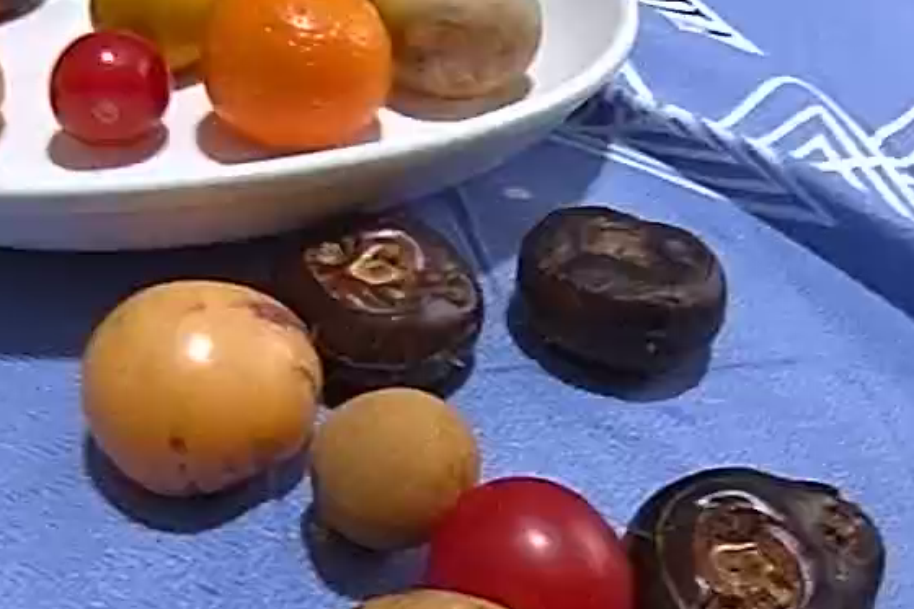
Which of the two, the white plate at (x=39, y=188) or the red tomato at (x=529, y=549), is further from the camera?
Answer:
The white plate
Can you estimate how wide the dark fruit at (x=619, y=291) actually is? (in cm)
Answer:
4.2 centimetres
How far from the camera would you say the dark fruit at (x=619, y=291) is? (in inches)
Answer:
7.3 inches
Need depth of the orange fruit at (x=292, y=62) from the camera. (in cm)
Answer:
21.5 centimetres
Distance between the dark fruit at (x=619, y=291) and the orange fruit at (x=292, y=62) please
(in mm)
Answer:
90 millimetres
